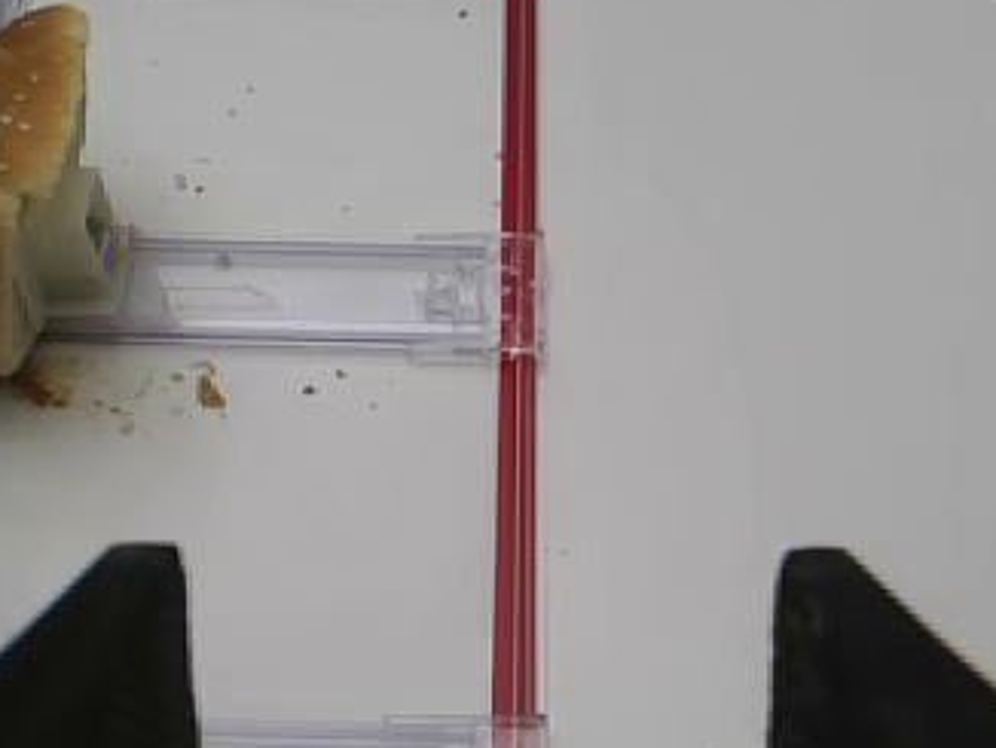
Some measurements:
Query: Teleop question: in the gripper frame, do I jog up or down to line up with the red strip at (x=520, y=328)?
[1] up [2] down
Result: 2
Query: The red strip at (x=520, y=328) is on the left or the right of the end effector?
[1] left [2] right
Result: 2
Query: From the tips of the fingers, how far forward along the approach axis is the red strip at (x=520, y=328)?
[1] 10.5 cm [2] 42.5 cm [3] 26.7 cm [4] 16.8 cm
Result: 3
